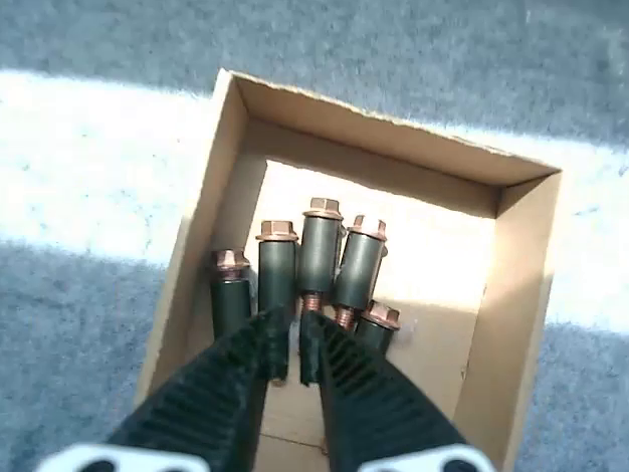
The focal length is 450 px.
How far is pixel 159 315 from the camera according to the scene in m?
0.17

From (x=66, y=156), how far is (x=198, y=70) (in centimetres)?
7.6

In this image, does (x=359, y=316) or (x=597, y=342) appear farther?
(x=597, y=342)

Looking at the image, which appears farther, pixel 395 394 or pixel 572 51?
pixel 572 51

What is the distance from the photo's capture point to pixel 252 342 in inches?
4.38

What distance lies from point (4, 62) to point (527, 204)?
0.26 m

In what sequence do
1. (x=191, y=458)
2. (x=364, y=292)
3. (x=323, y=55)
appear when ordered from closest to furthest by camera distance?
(x=191, y=458)
(x=364, y=292)
(x=323, y=55)

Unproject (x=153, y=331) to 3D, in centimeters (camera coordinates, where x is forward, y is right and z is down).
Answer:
(17.3, -6.1, 3.6)

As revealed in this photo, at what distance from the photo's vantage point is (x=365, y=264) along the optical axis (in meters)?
0.21

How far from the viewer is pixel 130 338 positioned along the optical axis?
221 mm

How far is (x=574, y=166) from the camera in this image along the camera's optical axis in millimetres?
245

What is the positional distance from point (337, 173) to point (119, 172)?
0.351ft

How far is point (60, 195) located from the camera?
0.22 m

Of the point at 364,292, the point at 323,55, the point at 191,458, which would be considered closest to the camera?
the point at 191,458

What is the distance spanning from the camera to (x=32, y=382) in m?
0.22

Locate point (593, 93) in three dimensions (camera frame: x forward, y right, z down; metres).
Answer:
(0.247, 0.154, -0.078)

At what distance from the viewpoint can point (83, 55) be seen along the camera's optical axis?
22.4cm

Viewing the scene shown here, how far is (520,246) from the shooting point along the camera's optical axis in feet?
0.69

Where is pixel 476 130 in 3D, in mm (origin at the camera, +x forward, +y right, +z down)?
(241, 87, -57)

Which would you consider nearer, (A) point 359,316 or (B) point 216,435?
(B) point 216,435

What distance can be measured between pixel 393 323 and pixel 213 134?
118 mm

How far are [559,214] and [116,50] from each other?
22.0cm

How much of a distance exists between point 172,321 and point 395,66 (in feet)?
0.55
